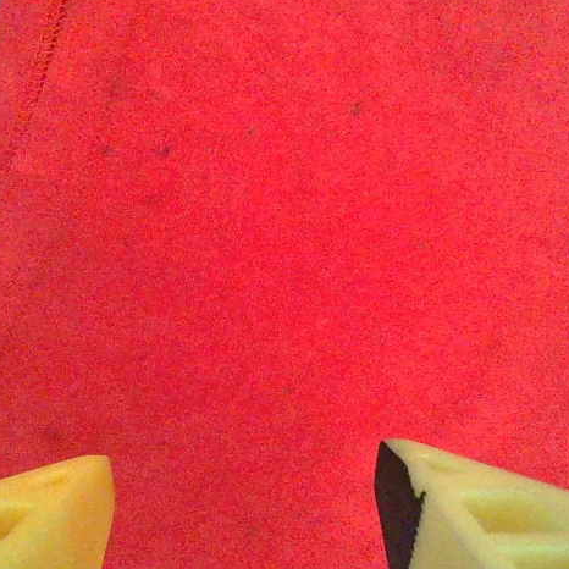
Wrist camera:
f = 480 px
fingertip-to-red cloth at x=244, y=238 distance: 7.9 cm
